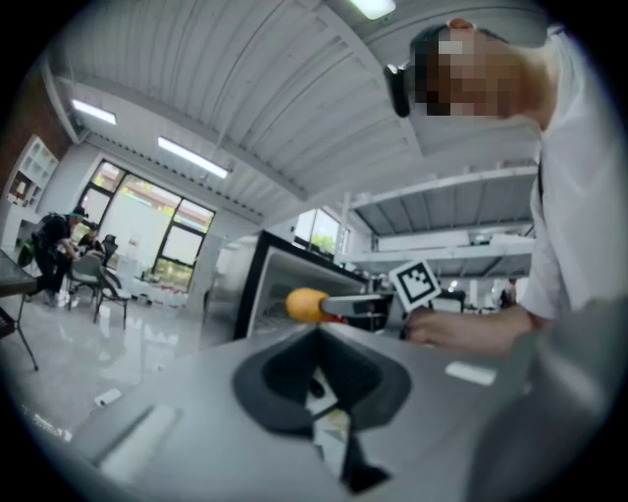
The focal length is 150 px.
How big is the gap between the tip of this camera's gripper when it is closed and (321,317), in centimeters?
15.7

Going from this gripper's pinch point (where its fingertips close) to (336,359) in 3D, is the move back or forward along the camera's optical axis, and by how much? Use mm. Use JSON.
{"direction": "back", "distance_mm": 26}

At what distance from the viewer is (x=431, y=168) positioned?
4.253ft

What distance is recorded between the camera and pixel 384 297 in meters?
0.21

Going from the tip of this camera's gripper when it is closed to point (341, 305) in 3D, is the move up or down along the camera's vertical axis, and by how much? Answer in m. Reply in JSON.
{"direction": "down", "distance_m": 0.034}

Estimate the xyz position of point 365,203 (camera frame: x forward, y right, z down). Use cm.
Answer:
(101.2, 36.3, -34.4)

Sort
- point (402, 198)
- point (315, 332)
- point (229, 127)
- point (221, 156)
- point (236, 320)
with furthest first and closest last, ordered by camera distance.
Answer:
point (221, 156), point (229, 127), point (402, 198), point (236, 320), point (315, 332)

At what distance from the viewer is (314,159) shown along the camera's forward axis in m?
1.91

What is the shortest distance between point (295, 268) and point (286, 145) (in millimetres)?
2036

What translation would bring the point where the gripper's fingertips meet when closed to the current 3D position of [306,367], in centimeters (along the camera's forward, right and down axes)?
(-2.3, -1.4, 2.7)

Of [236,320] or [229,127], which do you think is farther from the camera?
[229,127]

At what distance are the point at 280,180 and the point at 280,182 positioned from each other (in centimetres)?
3.6

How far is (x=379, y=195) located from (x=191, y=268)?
150.00 inches

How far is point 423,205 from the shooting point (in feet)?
2.87

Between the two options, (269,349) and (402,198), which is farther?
(402,198)

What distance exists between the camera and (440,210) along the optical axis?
877 mm

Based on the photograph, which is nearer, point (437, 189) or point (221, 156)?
point (437, 189)

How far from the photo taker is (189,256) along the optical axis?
2785 millimetres

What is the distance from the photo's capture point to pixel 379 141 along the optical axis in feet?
4.67

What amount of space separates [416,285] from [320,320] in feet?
0.56

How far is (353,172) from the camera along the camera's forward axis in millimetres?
1988

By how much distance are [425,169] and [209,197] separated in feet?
13.76

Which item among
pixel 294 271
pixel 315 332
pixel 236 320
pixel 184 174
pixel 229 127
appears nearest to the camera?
pixel 315 332

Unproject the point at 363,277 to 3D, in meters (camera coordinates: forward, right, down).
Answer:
(0.482, 0.163, 0.092)

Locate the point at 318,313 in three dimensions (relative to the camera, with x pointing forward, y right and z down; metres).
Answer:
(0.249, 0.006, 0.110)

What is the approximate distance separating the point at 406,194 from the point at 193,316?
3791 mm

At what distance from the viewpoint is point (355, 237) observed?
4.71 meters
